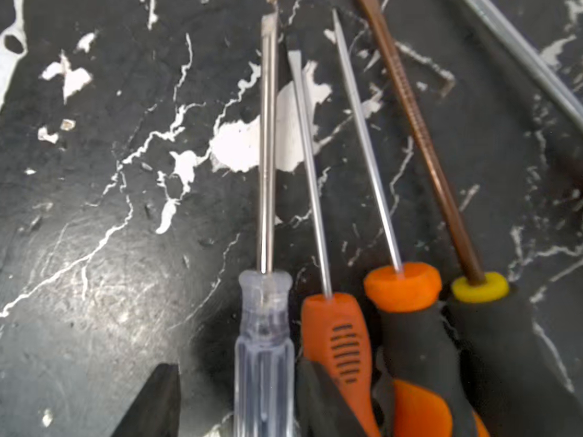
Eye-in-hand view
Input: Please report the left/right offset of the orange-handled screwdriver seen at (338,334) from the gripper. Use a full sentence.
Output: The left/right gap between the gripper fingers and the orange-handled screwdriver seen at (338,334) measures 2.6 cm to the right.
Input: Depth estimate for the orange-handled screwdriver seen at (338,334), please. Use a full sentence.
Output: Relative to the camera, the orange-handled screwdriver seen at (338,334) sits at a depth of 9.7 cm.
